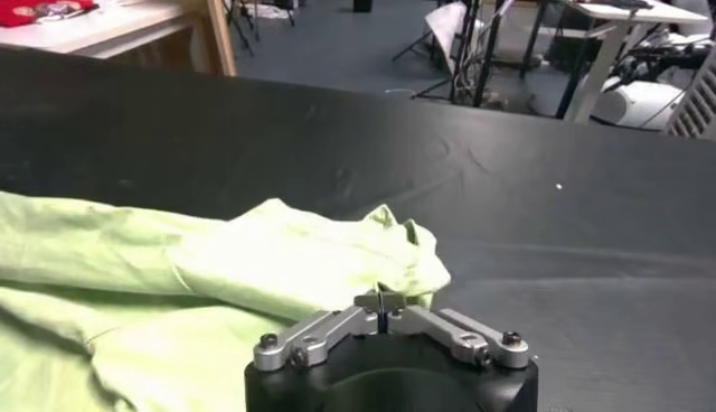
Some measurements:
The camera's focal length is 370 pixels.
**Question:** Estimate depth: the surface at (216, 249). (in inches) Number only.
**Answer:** 10.7

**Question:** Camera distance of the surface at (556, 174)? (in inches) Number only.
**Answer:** 16.6

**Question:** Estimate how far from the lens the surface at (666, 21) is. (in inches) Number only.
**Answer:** 45.8

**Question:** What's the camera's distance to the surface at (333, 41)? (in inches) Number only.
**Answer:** 142.9

